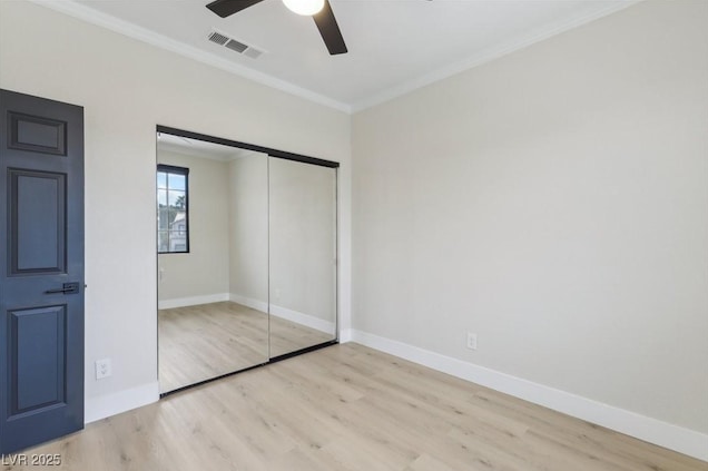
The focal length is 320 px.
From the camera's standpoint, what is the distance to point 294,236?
3.65 meters

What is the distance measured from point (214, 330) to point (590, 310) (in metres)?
3.20

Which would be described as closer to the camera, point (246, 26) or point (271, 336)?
point (246, 26)

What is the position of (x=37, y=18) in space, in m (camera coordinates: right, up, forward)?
(-2.05, 1.41, 2.07)

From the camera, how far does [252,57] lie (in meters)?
2.86

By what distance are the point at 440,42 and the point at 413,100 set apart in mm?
731

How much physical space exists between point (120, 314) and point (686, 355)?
3746 mm

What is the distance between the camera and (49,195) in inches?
79.8

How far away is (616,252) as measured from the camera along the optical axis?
7.04 feet

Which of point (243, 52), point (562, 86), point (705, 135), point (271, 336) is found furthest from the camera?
point (271, 336)

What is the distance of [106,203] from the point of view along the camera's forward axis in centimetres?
230

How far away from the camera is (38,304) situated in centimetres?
199

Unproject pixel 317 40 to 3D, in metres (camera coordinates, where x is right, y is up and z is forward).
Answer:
(-0.30, 1.59, 2.61)

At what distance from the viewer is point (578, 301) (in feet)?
7.54

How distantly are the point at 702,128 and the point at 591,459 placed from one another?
2034 mm

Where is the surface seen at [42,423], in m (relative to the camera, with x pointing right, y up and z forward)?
(-1.93, -1.17, 1.98)

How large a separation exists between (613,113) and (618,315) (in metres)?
1.36

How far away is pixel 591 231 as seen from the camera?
2236mm

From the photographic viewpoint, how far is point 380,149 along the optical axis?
367cm

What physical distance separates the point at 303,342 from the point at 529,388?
226 cm

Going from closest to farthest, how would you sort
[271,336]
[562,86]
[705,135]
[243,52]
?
[705,135] < [562,86] < [243,52] < [271,336]

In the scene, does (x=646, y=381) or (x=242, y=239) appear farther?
(x=242, y=239)
